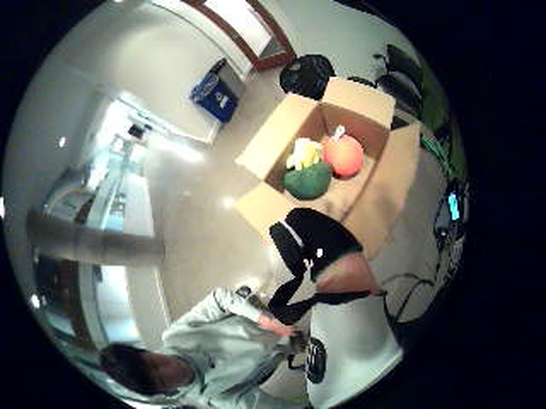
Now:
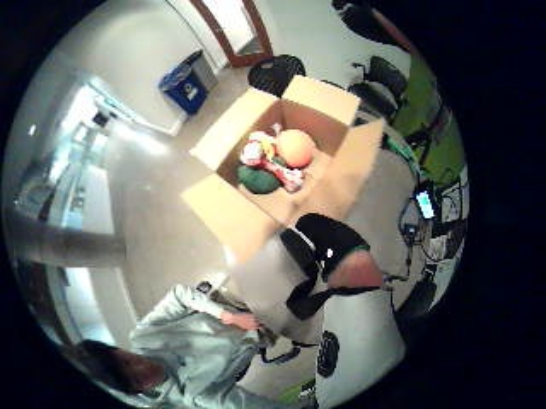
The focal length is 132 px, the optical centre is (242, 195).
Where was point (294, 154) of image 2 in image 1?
[341, 159]
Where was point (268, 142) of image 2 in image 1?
[313, 148]
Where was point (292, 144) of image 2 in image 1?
[339, 149]
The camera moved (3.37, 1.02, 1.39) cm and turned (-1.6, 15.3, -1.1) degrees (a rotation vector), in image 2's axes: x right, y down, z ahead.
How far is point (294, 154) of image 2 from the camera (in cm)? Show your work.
Same point in image 1: (341, 159)
Lens distortion: too large to triangulate
Depth by eye ≈ 33.1 cm
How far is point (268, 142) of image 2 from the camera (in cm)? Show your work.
Same point in image 1: (313, 148)
Lens distortion: too large to triangulate
Depth by eye ≈ 34.6 cm
